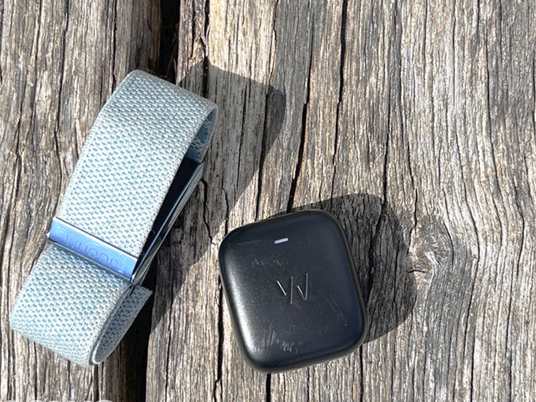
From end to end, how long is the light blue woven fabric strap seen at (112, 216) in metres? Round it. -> Around 0.08 m long.
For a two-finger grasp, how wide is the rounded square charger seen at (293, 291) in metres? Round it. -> Somewhere near 0.04 m.
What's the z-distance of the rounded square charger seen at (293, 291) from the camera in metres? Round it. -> It's 0.22 m away.
